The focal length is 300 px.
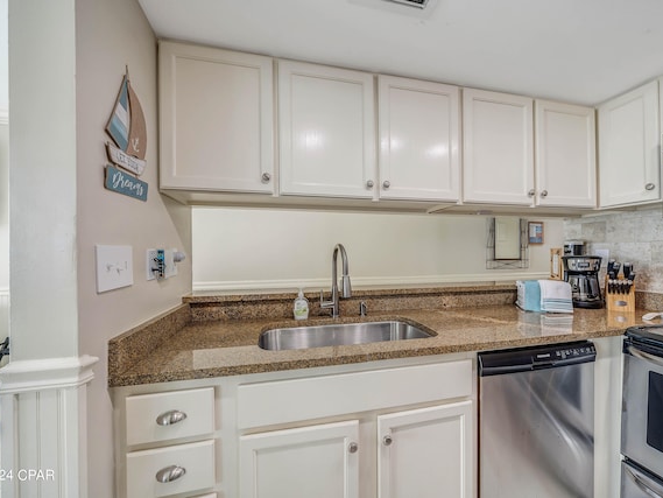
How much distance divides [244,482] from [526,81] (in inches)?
83.7

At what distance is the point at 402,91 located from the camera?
147cm

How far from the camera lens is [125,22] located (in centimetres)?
100

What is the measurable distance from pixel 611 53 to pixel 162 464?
7.67ft

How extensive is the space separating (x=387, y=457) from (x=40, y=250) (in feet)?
3.84

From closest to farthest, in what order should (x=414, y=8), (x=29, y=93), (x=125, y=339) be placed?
(x=29, y=93) < (x=125, y=339) < (x=414, y=8)

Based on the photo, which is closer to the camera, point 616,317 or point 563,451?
point 563,451

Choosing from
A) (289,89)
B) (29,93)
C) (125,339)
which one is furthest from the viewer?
(289,89)

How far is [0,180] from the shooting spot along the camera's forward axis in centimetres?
252

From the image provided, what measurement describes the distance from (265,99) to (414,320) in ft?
4.20

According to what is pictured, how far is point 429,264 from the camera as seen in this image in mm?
2271

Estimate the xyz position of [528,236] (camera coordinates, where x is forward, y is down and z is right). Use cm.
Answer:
(224, -10, 154)

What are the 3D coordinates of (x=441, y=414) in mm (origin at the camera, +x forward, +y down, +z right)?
(1072, 606, 405)

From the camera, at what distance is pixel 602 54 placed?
4.22 ft

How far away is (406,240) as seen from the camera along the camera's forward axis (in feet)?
7.39

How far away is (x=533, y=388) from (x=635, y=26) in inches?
58.7

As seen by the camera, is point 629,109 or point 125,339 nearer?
point 125,339

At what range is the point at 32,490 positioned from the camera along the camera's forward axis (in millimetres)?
727

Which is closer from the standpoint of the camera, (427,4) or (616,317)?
(427,4)

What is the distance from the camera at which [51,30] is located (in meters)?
0.74

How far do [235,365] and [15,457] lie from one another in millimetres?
493

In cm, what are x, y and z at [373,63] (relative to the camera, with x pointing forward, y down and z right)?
(139, -87, 20)

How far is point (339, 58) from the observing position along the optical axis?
1.36 meters
